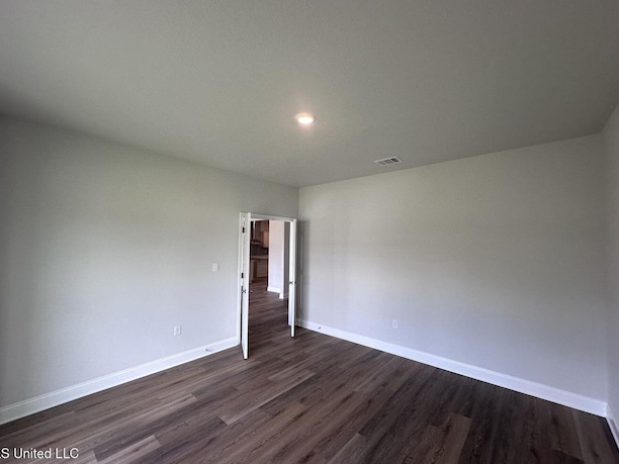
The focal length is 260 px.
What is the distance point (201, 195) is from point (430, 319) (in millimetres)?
3595

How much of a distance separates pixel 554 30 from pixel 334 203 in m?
3.47

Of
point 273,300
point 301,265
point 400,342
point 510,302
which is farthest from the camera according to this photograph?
point 273,300

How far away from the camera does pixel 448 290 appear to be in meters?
3.49

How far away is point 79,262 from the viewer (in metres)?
2.65

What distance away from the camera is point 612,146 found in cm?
230

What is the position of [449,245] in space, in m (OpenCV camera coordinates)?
(1.82, 0.17, 3.50)

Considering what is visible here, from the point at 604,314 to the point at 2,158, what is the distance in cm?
572

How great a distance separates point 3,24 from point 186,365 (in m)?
3.48

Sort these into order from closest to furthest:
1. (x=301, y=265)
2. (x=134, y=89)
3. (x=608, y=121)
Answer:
(x=134, y=89) → (x=608, y=121) → (x=301, y=265)

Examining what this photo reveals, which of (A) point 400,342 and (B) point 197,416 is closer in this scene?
(B) point 197,416

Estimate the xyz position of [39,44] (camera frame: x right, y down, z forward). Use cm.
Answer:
(-155, -107, 147)

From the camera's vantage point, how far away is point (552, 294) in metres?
2.83

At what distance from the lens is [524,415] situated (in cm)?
256

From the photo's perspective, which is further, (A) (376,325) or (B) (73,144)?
(A) (376,325)

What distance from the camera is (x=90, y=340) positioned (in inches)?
106

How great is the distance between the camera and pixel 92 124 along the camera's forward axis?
2.48 m

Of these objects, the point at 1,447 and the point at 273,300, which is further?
the point at 273,300

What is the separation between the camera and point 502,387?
305 cm

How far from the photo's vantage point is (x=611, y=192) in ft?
7.73

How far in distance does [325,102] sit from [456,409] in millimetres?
3121

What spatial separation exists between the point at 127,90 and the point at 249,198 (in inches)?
96.9

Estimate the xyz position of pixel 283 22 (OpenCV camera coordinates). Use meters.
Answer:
(-0.14, -1.07, 1.34)
